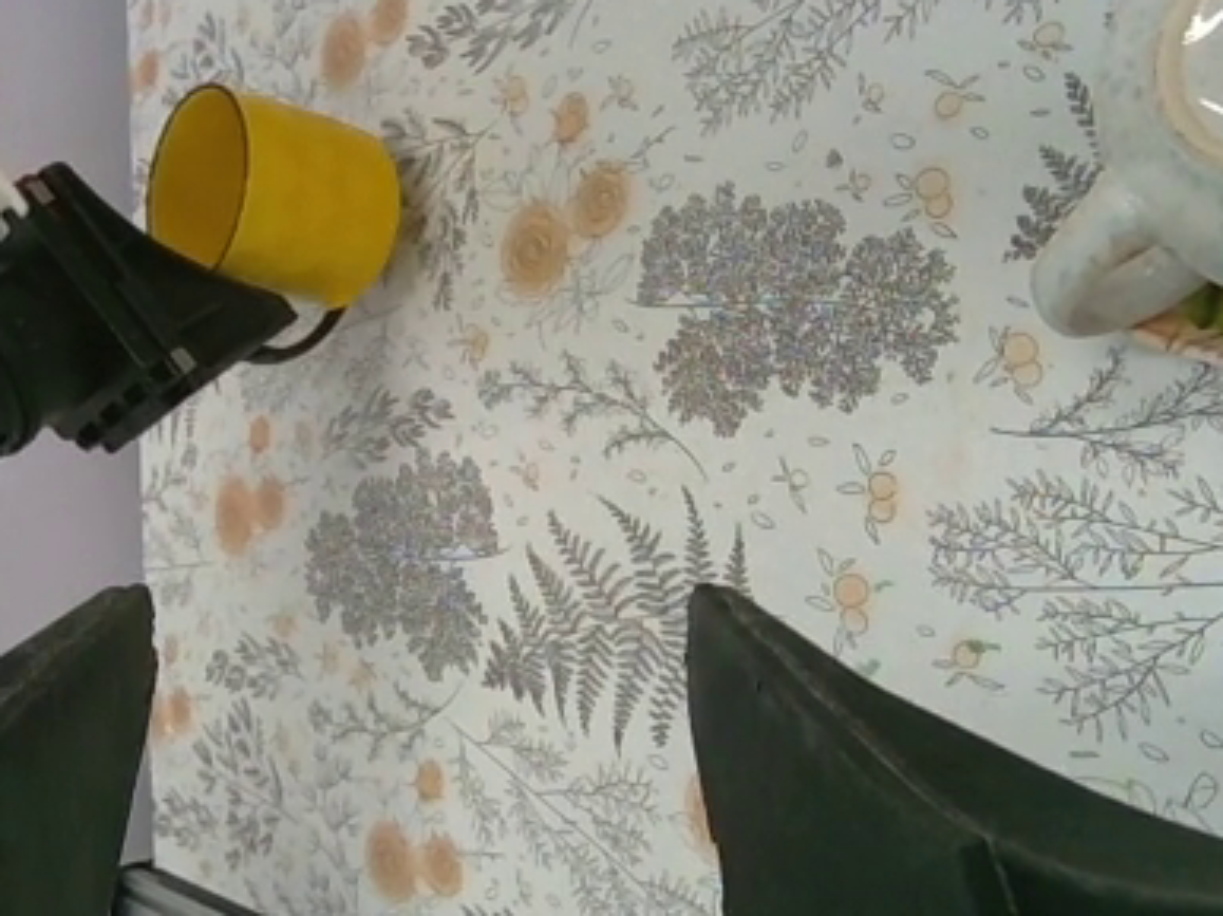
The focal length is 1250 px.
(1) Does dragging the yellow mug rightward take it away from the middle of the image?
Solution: No
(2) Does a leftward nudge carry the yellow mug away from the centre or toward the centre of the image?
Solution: Away from the centre
